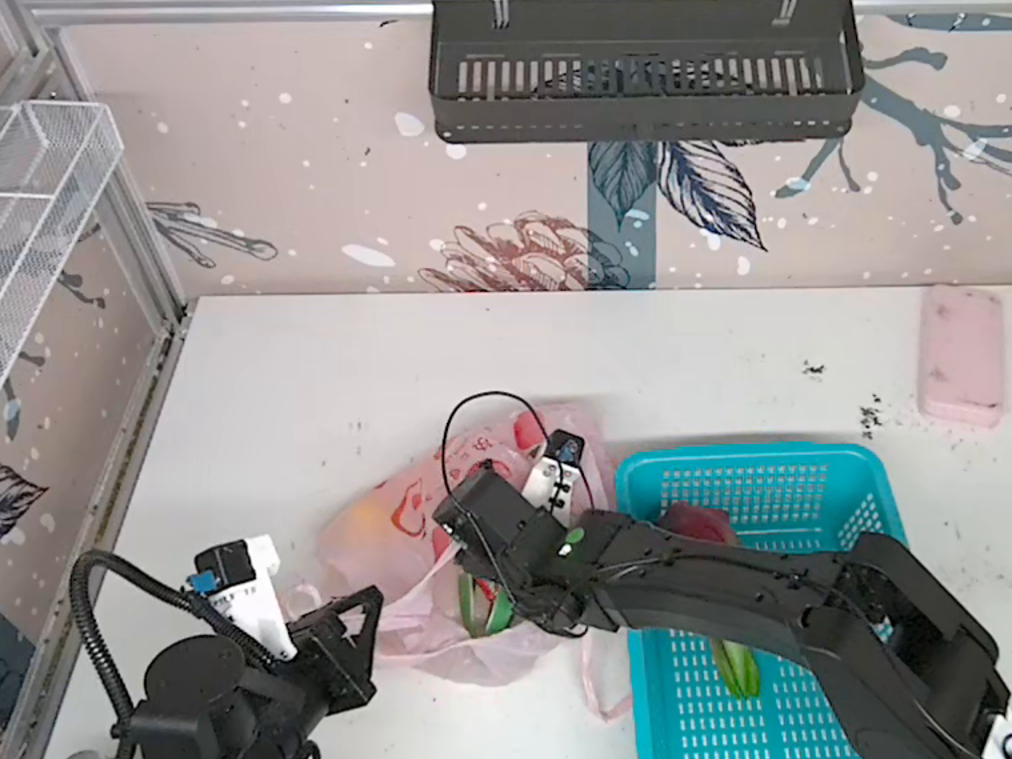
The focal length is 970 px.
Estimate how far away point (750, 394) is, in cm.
115.6
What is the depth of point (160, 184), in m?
1.160
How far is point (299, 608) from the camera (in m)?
0.708
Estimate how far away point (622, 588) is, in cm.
66.6
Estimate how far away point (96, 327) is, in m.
1.148
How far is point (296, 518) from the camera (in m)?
1.038
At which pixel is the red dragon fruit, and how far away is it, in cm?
(680, 520), 93.2 cm
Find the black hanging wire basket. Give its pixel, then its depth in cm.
(586, 68), 109.9 cm
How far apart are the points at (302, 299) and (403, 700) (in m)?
0.581
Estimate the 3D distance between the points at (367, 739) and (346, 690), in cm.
23.1
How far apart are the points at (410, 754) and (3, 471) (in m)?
0.489
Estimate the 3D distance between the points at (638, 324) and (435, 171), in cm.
31.6
